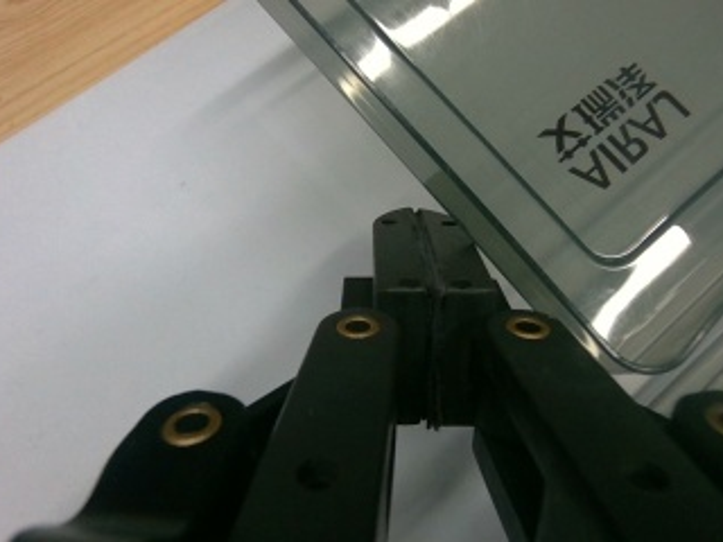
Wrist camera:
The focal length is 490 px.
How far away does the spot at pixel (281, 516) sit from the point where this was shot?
About 4.7 centimeters
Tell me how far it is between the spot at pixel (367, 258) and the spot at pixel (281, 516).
About 6.9 centimeters
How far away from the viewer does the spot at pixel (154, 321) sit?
About 11.4 centimeters
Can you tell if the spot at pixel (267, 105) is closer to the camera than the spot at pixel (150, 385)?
No
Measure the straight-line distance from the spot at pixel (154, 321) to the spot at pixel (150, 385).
About 1.4 centimeters
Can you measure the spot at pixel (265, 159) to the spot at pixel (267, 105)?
About 1.8 centimeters
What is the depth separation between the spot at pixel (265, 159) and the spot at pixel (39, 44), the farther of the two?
About 5.1 centimeters
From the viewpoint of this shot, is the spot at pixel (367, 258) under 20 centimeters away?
Yes
